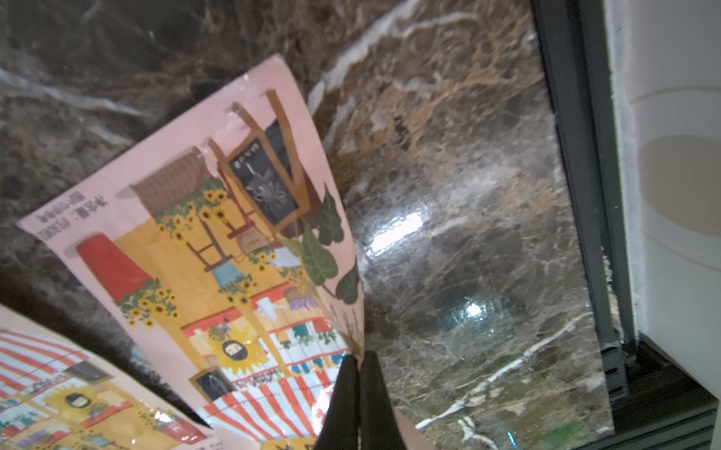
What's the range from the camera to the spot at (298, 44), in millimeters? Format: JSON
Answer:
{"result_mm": 76}
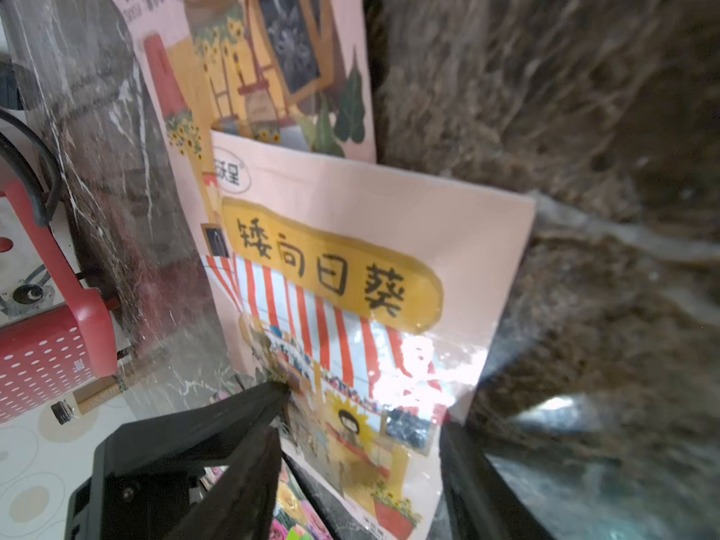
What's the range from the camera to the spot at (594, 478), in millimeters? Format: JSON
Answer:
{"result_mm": 74}
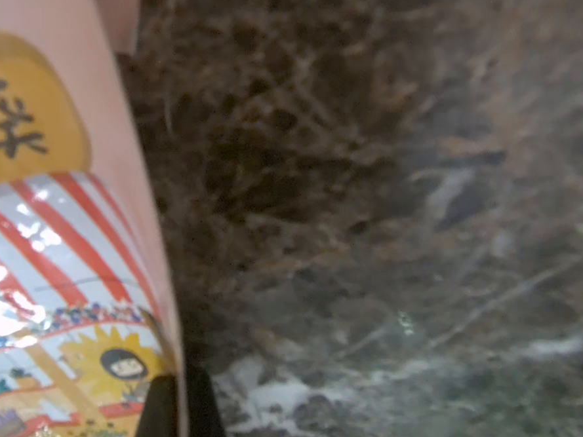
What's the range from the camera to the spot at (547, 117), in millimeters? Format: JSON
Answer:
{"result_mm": 67}
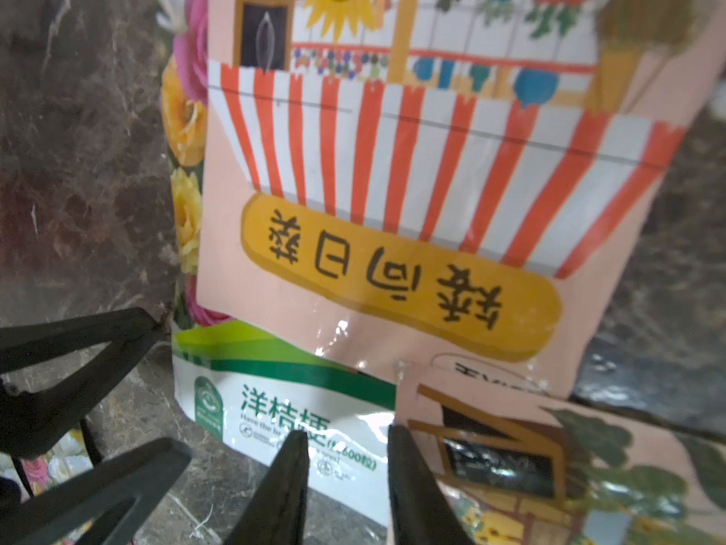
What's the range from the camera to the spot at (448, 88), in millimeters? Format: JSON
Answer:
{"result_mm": 68}
